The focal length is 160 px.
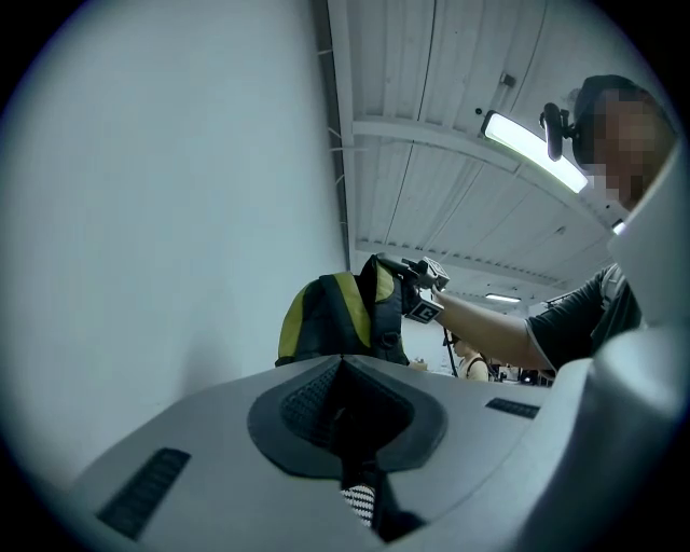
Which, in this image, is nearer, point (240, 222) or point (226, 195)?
point (226, 195)

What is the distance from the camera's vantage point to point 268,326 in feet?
2.27

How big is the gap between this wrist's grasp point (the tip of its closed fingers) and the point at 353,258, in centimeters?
297.2

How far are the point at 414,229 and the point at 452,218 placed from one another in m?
0.56

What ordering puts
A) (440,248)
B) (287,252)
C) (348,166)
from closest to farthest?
(287,252)
(348,166)
(440,248)

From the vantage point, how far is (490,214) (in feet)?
5.16

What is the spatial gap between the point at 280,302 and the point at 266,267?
0.786ft

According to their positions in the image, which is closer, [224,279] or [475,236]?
[224,279]

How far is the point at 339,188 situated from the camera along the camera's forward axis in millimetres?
1759

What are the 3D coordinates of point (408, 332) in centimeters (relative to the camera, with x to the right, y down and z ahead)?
(242.8, 213.6, 573.1)

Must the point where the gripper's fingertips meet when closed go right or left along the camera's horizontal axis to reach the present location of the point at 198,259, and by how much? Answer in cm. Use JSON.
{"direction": "left", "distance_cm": 35.5}

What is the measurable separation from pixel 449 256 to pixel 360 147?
7.662 feet

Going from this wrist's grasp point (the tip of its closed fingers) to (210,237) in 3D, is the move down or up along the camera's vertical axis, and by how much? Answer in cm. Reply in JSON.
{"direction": "up", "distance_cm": 15.1}

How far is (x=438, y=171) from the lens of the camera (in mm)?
1341

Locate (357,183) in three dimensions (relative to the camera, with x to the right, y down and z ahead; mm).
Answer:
(157, -1069, 1727)

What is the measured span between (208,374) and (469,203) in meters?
2.50

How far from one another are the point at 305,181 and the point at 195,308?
0.87 m

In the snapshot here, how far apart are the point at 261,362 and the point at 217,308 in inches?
15.25

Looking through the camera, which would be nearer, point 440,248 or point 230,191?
point 230,191

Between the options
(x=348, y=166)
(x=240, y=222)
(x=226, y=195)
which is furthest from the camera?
(x=348, y=166)

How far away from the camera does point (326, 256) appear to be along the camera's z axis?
1673 mm

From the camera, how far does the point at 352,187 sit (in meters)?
1.54

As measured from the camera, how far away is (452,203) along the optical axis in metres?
1.64

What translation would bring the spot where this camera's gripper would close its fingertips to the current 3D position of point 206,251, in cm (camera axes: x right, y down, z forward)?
(-35.0, -11.5, 22.3)

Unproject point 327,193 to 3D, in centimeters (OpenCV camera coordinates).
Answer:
(-14.9, -74.6, 136.7)

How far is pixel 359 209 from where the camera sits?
7.009 feet

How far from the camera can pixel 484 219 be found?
1681 millimetres
